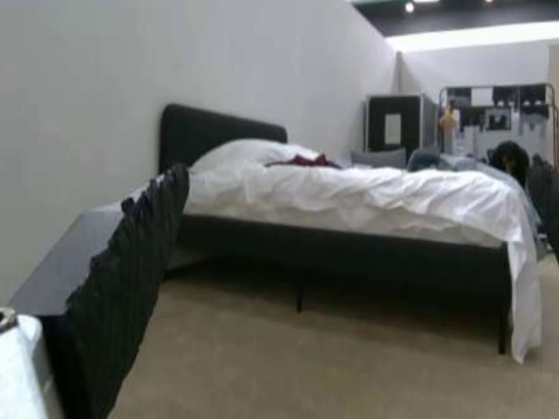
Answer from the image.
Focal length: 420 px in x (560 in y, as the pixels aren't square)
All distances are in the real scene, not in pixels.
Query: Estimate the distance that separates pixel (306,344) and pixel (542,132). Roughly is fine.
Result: Approx. 163 in
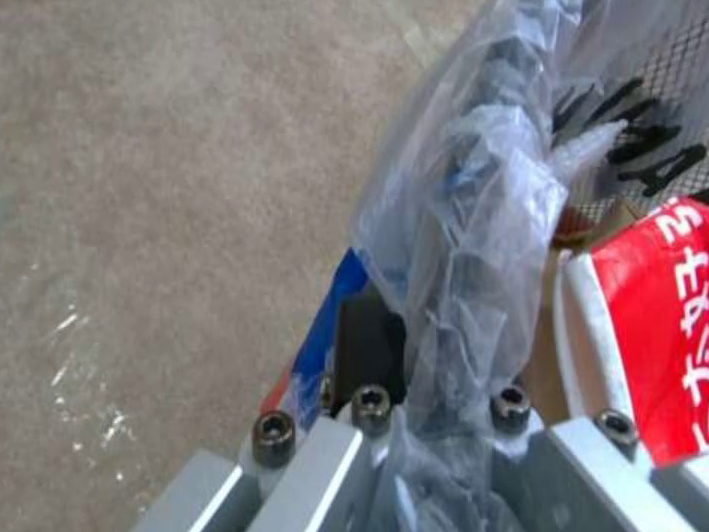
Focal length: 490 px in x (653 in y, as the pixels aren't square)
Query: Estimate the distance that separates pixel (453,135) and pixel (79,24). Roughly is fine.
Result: Approx. 24 in
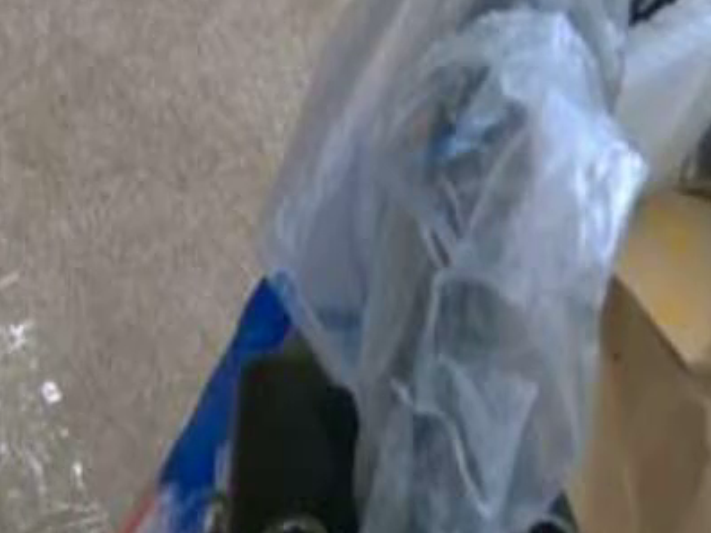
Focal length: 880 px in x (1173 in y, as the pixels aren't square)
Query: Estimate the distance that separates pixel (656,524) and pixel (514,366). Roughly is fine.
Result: Approx. 3 in
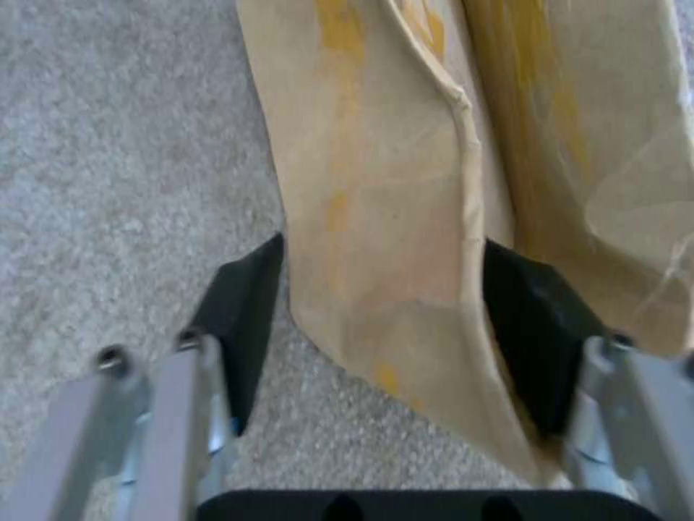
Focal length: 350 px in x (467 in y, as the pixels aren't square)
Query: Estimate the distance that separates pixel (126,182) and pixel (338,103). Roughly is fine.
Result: Approx. 3 in
